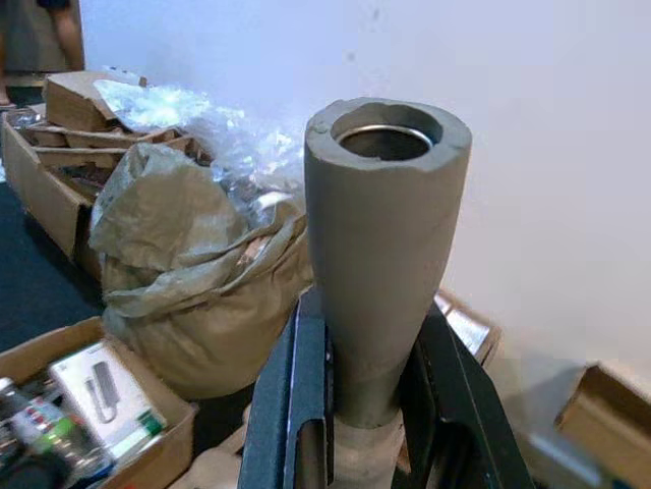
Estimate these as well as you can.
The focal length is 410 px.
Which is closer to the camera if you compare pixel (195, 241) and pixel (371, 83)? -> Pixel (195, 241)
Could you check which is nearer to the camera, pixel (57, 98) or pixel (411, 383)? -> Pixel (411, 383)
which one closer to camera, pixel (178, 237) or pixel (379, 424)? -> Pixel (379, 424)
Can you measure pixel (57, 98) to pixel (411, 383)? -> 121 cm
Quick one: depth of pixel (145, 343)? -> 79 cm
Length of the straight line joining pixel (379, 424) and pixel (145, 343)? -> 80 cm
